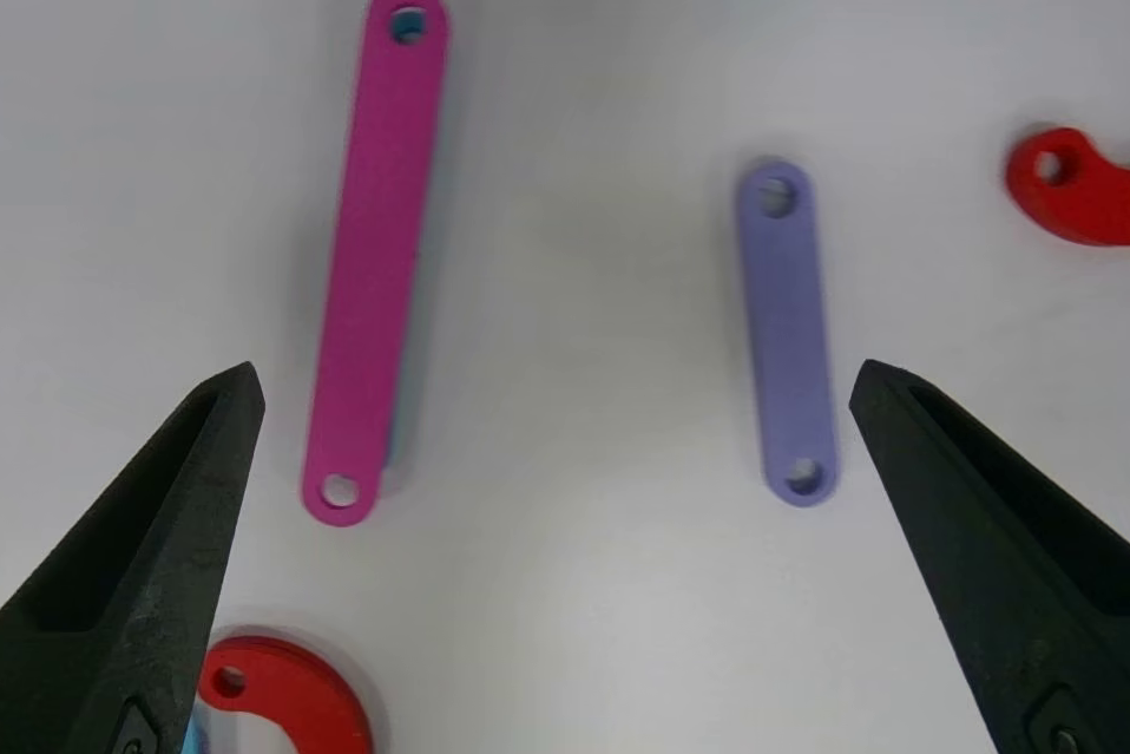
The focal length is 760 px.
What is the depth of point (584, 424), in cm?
20.4
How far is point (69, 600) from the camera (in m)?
0.08
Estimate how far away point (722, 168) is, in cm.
19.3
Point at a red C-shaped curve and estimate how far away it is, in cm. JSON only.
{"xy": [1103, 204], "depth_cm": 18.6}
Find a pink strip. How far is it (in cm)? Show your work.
Location: (400, 74)
Opposite edges: (334, 255), (414, 266)
Size in the image = √((414 - 334)² + (266 - 255)²) = 81 px
True size ≈ 1.9 cm
Depth = focal length · true size / size in the image = 760 · 1.9 / 81 = 17.8 cm
